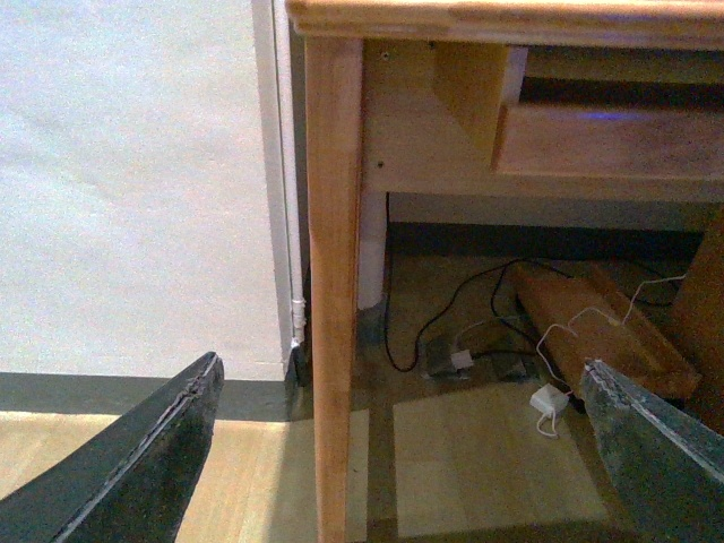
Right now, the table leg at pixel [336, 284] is 11.4in from the gripper tips.
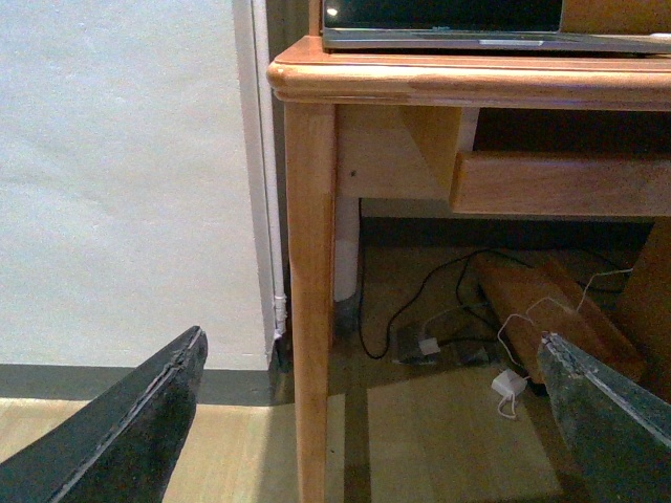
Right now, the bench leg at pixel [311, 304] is 12.1in from the gripper tips.
